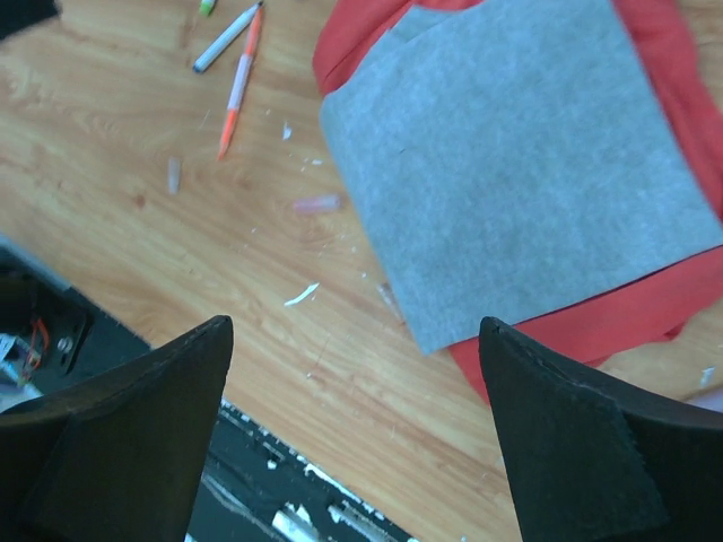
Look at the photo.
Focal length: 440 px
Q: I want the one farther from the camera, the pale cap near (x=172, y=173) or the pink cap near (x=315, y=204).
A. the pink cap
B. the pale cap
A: B
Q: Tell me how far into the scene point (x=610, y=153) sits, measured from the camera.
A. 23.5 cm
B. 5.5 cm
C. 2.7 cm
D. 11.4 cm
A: A
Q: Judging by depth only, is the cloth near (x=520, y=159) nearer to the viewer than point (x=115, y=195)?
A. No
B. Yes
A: B
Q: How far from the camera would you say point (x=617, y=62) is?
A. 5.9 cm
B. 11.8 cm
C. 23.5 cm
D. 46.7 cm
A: C
